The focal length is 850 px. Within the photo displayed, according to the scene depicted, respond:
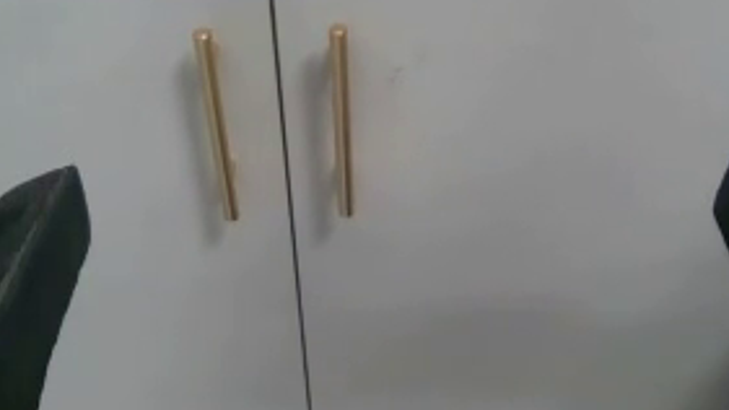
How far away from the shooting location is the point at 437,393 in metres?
0.770

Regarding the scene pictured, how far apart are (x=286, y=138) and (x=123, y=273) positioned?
174 mm

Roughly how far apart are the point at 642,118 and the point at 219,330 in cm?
36.3

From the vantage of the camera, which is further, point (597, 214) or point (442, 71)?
point (597, 214)

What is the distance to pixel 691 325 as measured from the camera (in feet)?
2.393

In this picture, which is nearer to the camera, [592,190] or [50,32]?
[50,32]

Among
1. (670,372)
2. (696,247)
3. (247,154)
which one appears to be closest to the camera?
(247,154)

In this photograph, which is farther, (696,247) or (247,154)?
(696,247)

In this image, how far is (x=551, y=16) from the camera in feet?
1.701

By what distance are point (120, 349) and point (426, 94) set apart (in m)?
0.336

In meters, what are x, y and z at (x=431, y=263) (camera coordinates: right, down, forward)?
(0.051, 0.046, 0.654)

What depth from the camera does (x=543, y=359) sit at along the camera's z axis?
74.8 centimetres

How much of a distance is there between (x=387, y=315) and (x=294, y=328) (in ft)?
0.254

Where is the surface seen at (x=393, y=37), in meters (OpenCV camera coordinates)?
(0.017, -0.101, 0.520)

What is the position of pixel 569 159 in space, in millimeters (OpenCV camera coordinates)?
(143, -31, 597)

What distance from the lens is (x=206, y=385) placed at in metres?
0.731

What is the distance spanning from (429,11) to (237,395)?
15.79 inches

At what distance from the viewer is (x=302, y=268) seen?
0.649 meters

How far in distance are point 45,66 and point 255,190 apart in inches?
6.35

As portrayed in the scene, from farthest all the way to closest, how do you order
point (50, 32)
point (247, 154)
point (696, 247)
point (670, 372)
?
1. point (670, 372)
2. point (696, 247)
3. point (247, 154)
4. point (50, 32)

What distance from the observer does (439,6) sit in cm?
50.8

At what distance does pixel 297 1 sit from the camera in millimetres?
499

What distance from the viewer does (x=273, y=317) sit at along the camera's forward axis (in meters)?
0.684
